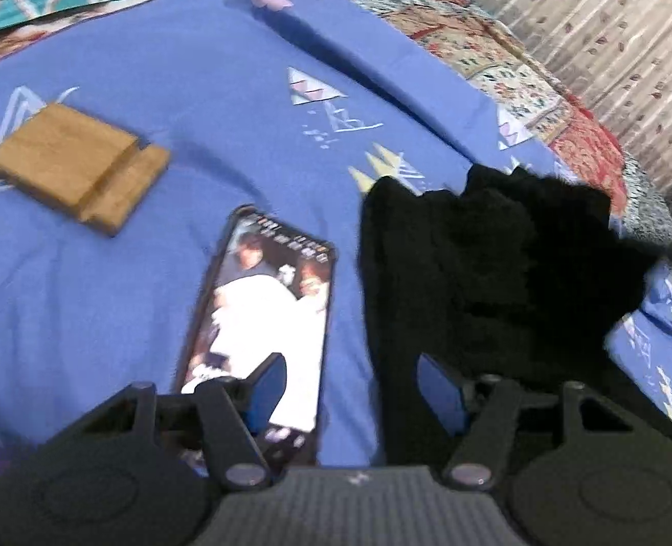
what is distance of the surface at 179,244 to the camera around 21.5 centimetres
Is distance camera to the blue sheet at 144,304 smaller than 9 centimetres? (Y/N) N
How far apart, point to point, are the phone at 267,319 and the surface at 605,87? around 144.5 centimetres
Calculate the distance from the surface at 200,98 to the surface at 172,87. around 3.1 centimetres
